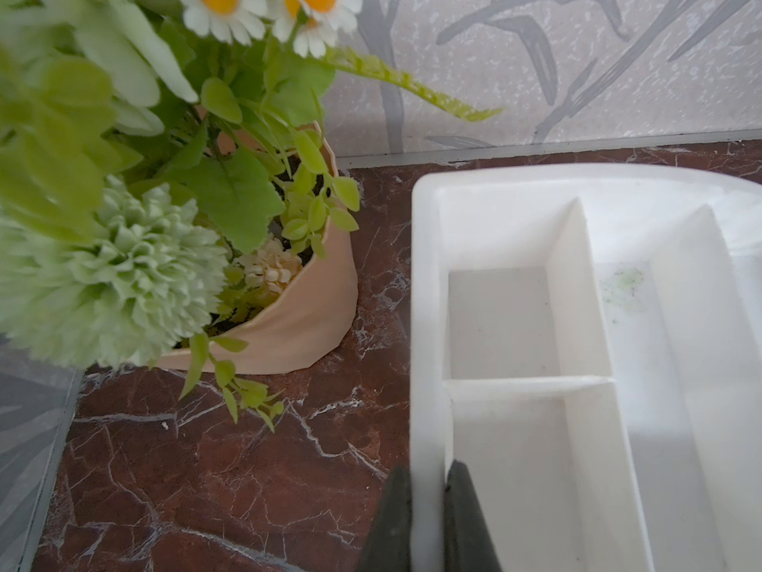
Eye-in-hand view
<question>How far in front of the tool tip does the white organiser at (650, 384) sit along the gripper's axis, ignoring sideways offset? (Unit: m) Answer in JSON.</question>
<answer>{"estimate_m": 0.066}</answer>
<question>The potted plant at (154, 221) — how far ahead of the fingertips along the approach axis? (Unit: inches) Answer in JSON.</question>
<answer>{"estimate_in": 1.6}</answer>
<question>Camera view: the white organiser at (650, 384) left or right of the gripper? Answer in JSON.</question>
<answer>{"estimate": "right"}</answer>
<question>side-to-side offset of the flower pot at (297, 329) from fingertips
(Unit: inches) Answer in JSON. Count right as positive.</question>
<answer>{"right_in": -3.6}</answer>
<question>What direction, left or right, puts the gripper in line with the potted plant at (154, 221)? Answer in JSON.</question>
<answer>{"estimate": "left"}</answer>
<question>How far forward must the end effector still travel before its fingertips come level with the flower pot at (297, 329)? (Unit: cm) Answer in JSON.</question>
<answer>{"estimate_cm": 13.6}</answer>
